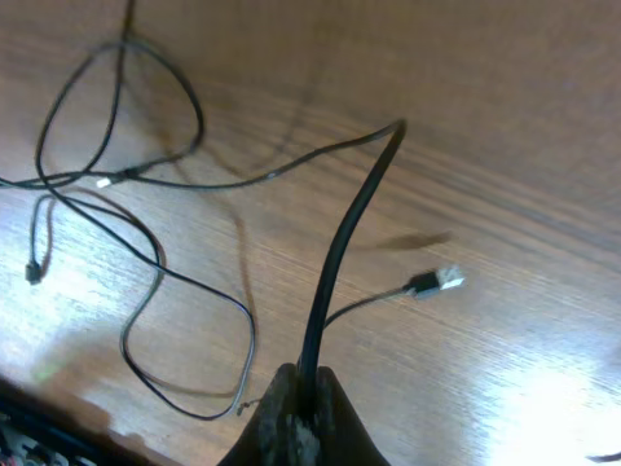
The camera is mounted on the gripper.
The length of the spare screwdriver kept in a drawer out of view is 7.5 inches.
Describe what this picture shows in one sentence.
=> Black cables lie loosely looped on a shiny brown wood-look surface, with one rising towards the dark gripper at the bottom of the view.
Range to the spot at (114,130)? I need it in centimeters. Answer in JSON.
=> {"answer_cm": 31.9}
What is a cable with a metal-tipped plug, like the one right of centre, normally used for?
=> It is normally used to connect electronic devices for charging or transferring data.
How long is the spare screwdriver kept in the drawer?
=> The spare screwdriver is 7.5 inches long.
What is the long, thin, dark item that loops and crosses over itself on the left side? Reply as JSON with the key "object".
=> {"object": "cable"}
